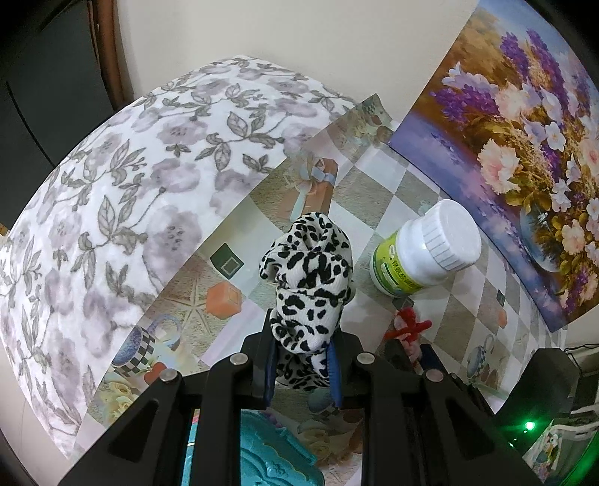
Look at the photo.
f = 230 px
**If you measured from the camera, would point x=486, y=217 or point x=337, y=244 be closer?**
Point x=337, y=244.

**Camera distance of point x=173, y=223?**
0.196 meters.

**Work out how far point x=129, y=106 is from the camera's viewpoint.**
0.242 meters.

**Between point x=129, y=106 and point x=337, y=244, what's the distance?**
0.411 meters.

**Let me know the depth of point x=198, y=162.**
0.225 meters.

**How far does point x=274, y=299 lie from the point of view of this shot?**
0.189 meters.

